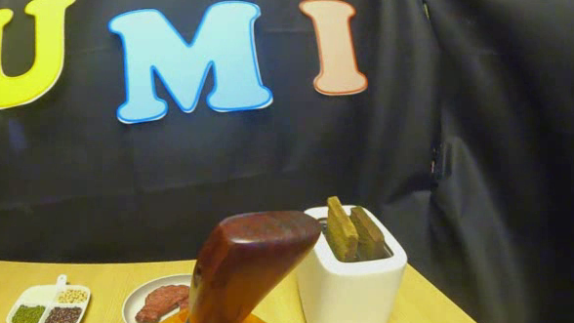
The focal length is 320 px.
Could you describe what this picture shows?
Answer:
A light wooden table holds a sectioned dish of small grains or beans, a plate with something reddish that looks like meat, a glossy brown object and a white container with greenish-brown pieces in it, all in front of a black backdrop with big colourful letters.
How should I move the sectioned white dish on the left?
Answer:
Keep it level and move it slowly so the small grains or beans don't spill or mix.
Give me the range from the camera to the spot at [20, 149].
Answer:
That's 53.3 centimetres.
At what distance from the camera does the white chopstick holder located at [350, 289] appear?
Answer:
I'd say 36.8 centimetres.
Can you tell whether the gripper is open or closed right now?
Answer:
No, the gripper's fingers can't be made out clearly enough to tell.
